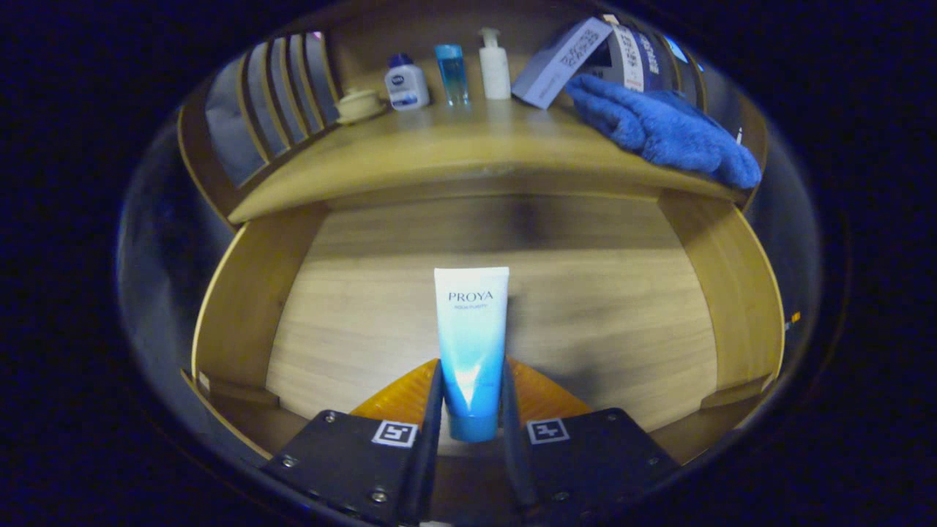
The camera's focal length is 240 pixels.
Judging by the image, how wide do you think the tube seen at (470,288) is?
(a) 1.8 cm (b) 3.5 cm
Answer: b
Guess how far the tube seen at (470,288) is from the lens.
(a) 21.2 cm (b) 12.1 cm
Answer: b
